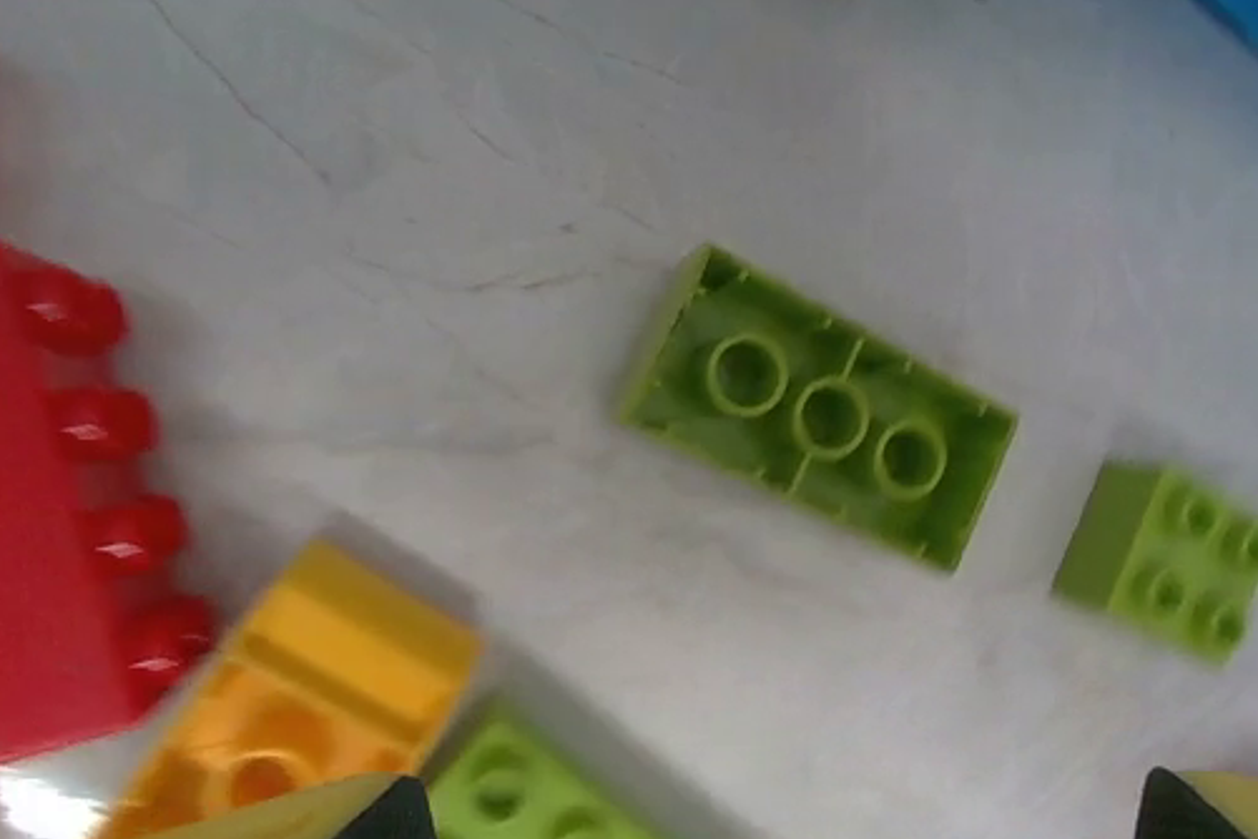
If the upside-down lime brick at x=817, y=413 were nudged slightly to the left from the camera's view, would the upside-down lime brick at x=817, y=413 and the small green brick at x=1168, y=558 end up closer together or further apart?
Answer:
Further apart
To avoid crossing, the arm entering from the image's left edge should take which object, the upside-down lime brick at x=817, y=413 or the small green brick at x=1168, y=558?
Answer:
The upside-down lime brick
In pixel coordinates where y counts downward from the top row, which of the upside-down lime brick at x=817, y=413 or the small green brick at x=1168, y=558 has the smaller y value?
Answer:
The upside-down lime brick
